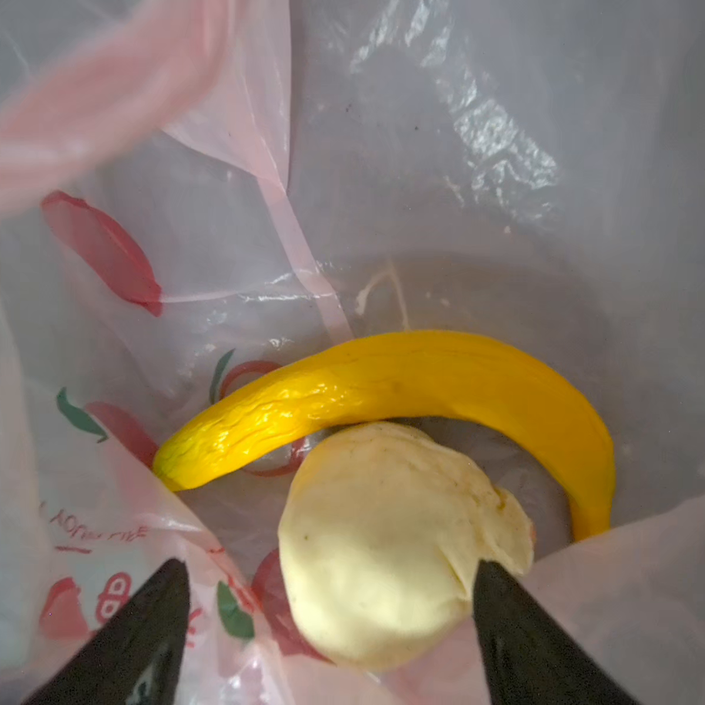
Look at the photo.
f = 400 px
- Which half of a non-mirrored copy of this photo contains the part of the plastic bag seen at [623, 187], right or left?
- right
- Where would the plastic bag seen at [623, 187] land, top or bottom, once the image is given a quarter-turn clockwise?
- bottom
